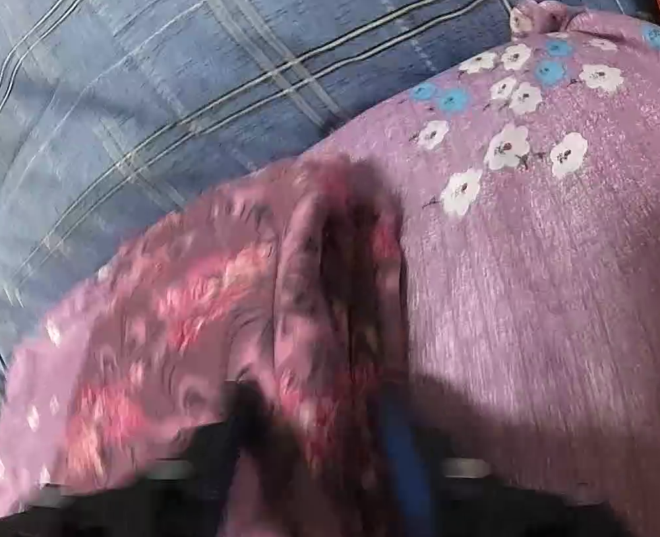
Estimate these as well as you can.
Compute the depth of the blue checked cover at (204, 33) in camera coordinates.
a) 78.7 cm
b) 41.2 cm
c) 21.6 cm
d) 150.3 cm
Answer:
c)
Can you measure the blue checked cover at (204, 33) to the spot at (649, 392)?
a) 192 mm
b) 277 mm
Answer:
b)
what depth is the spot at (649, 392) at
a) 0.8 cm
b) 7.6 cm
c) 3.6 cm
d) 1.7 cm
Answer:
b)
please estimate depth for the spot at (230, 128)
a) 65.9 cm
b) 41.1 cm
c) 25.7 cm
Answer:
c)
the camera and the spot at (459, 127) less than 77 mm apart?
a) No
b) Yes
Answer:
a)
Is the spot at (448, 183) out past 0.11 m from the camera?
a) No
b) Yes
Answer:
b)
